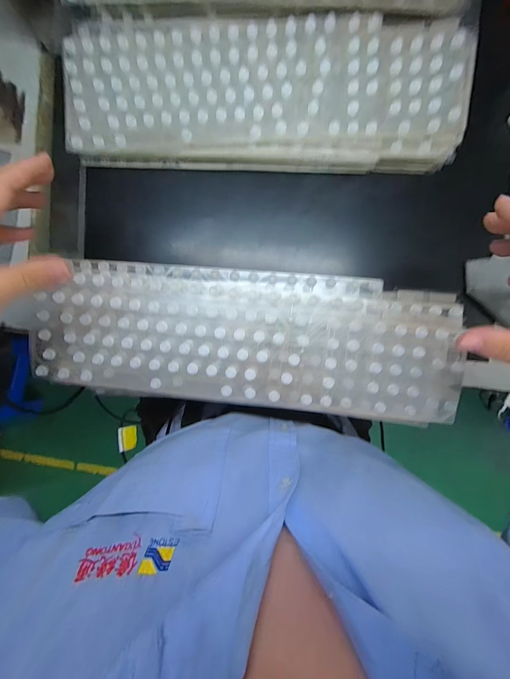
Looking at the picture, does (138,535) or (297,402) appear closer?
(138,535)

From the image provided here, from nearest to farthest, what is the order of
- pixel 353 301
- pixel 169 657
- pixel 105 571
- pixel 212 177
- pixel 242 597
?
pixel 169 657
pixel 242 597
pixel 105 571
pixel 353 301
pixel 212 177

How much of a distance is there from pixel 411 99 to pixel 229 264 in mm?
246

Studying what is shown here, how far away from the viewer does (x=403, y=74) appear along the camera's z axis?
0.286m

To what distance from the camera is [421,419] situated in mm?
277

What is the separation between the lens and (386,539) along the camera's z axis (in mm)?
211

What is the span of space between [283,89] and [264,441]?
355 millimetres

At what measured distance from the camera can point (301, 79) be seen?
28.8 centimetres

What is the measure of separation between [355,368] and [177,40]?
37.8 cm

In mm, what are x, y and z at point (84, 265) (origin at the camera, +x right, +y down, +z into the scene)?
(-173, -76, 291)

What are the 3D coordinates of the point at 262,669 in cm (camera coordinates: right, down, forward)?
(0.4, 16.2, 14.0)

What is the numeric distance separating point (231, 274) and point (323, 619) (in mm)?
261

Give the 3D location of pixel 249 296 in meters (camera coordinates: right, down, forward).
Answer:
(-0.005, -0.041, 0.274)

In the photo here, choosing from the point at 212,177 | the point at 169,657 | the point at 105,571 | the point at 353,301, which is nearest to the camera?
the point at 169,657

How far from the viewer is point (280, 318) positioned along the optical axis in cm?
27.4

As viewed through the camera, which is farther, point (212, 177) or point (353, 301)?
point (212, 177)

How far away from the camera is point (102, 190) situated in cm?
33.9

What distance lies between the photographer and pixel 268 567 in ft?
0.581

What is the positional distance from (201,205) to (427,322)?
0.274 meters

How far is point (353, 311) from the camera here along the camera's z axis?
0.271 meters

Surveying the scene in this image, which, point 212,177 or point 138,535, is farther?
point 212,177

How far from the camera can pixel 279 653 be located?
0.479 ft

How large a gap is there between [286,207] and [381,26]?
0.616ft
